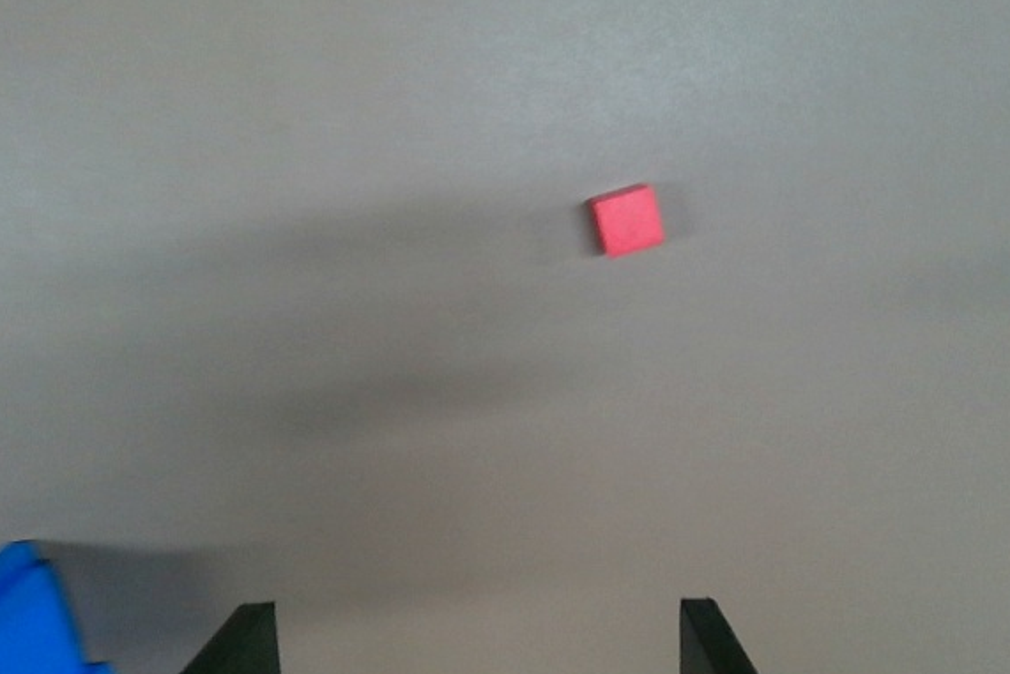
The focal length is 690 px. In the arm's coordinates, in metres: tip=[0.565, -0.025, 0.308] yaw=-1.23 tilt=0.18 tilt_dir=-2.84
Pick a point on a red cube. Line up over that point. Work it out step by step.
Red cube: at (625, 220)
Spot straight below the gripper: (506, 316)
Error right in the image: about 0.073 m
Error up in the image: about 0.066 m
Image right, in the arm's axes = (cos(yaw), sin(yaw)) = (cos(-1.23), sin(-1.23)) = (0.334, -0.942)
Image up, in the arm's axes = (-sin(yaw), cos(yaw)) = (0.942, 0.334)
Move = error right * image right + error up * image up = 0.073 * (0.334, -0.942) + 0.066 * (0.942, 0.334) = (0.087, -0.047) m
New position = tip + move = (0.565, -0.025) + (0.087, -0.047) = (0.652, -0.072) m
Length of the move = sqrt(0.087^2 + (-0.047)^2) = 0.099 m
Lined up already (within 0.02 m)? 0.099 >= 0.02, so no
